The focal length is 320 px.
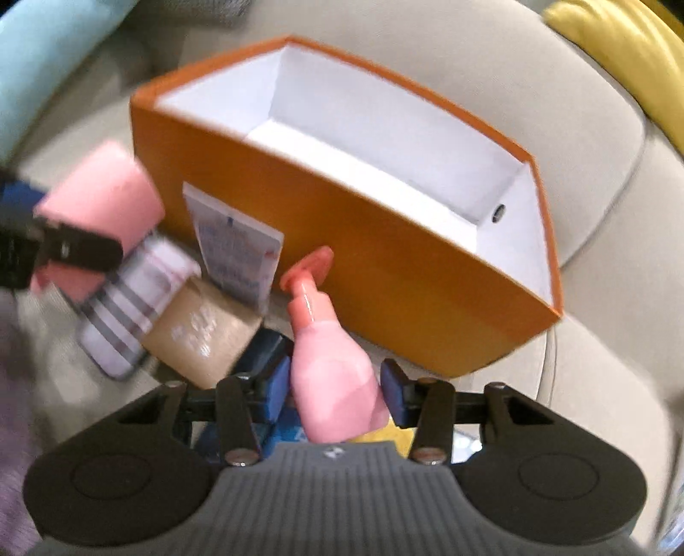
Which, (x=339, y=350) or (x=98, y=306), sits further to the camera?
(x=98, y=306)

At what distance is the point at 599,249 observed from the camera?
0.376 m

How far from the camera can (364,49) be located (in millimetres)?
322

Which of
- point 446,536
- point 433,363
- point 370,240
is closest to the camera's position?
point 446,536

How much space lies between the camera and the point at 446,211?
0.399 m

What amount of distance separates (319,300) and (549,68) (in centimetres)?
42.3

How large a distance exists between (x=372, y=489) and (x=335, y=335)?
90 mm

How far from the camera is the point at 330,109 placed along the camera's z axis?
13.92 inches

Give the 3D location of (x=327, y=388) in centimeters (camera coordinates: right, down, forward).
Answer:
(-0.6, 3.7, 12.0)

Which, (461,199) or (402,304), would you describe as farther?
(461,199)

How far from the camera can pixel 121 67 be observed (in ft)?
1.095

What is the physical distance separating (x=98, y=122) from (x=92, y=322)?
35.0 cm

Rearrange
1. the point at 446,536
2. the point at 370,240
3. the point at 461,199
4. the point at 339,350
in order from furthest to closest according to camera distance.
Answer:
the point at 461,199, the point at 370,240, the point at 339,350, the point at 446,536

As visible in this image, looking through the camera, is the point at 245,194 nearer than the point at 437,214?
Yes

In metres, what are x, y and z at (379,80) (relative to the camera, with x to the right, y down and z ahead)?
(0.042, -0.251, 0.322)

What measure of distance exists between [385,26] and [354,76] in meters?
0.088

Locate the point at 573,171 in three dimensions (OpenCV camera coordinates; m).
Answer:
(0.315, -0.164, 0.335)

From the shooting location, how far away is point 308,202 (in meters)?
0.191

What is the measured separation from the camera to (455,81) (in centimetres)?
31.9

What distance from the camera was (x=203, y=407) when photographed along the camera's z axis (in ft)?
0.269

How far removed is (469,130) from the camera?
33.1cm

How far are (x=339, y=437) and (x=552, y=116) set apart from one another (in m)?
0.438

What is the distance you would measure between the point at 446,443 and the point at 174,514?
57 millimetres
